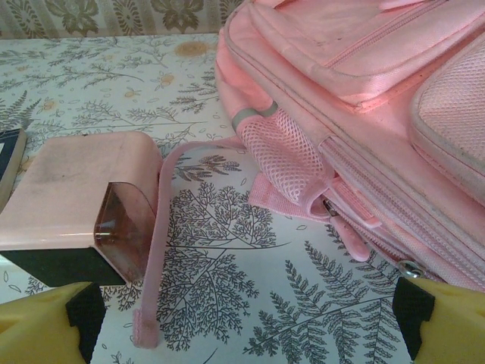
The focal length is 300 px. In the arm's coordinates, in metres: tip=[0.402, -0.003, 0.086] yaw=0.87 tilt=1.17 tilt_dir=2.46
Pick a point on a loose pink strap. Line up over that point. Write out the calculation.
Loose pink strap: pixel (158, 227)
Where the gripper would land: (253, 349)
Error right in the picture: about -0.051 m
Error up in the picture: about 0.058 m
Picture right, in the arm's axes = (cos(yaw), sin(yaw)) = (cos(0.87), sin(0.87)) = (0.645, 0.764)
Picture up, in the arm's axes = (-sin(yaw), cos(yaw)) = (-0.764, 0.645)
Move = error right * picture right + error up * picture up = -0.051 * (0.645, 0.764) + 0.058 * (-0.764, 0.645) = (-0.077, -0.002) m
New position = tip + move = (0.402, -0.003) + (-0.077, -0.002) = (0.325, -0.005) m
Length of the move = sqrt((-0.077)^2 + (-0.002)^2) = 0.077 m
Lined up to begin with (within 0.02 m)? 0.077 >= 0.02, so no
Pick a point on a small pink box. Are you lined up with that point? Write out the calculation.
Small pink box: pixel (76, 193)
Where the gripper would land: (253, 349)
Error right in the picture: about -0.084 m
Error up in the picture: about 0.057 m
Picture right, in the arm's axes = (cos(yaw), sin(yaw)) = (cos(0.87), sin(0.87)) = (0.645, 0.764)
Picture up, in the arm's axes = (-sin(yaw), cos(yaw)) = (-0.764, 0.645)
Move = error right * picture right + error up * picture up = -0.084 * (0.645, 0.764) + 0.057 * (-0.764, 0.645) = (-0.098, -0.027) m
New position = tip + move = (0.402, -0.003) + (-0.098, -0.027) = (0.304, -0.030) m
Length of the move = sqrt((-0.098)^2 + (-0.027)^2) = 0.102 m
Lined up (within 0.02 m)? 0.102 >= 0.02, so no
